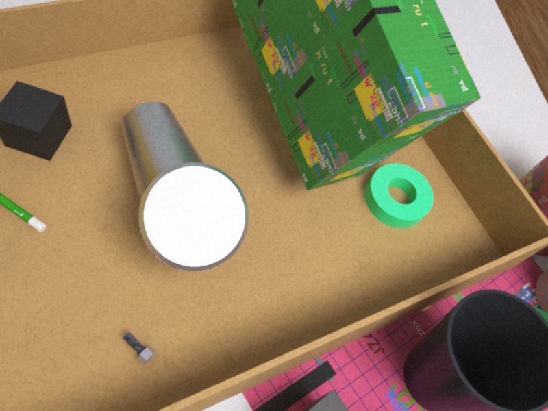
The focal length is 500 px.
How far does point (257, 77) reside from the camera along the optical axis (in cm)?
58.9

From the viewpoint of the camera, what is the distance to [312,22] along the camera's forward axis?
1.328 ft

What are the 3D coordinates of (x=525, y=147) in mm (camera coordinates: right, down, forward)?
(308, -71, 616)

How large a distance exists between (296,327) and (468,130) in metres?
0.269

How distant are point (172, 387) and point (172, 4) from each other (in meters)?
0.395

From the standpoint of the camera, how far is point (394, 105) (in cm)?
35.1

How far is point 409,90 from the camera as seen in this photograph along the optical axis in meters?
0.337

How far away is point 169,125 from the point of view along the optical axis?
1.504 feet

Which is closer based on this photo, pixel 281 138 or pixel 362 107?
pixel 362 107

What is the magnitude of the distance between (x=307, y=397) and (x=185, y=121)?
303mm

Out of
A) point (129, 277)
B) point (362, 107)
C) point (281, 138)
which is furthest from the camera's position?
point (281, 138)

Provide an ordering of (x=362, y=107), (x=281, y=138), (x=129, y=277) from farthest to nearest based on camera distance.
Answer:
(x=281, y=138) > (x=129, y=277) > (x=362, y=107)

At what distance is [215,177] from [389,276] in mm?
209

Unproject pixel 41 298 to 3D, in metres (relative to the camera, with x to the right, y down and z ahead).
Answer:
(-0.196, 0.078, 0.426)

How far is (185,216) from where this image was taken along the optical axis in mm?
386

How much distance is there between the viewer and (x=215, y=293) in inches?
17.90

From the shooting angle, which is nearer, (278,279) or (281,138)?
(278,279)

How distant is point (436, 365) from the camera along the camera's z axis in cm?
37.7

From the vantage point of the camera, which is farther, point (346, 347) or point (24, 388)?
point (346, 347)

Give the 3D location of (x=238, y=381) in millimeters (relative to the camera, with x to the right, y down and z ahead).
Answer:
(-25, 123, 352)

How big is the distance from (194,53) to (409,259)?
1.105 ft

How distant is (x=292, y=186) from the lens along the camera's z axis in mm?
525

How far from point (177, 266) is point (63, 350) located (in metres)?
0.123
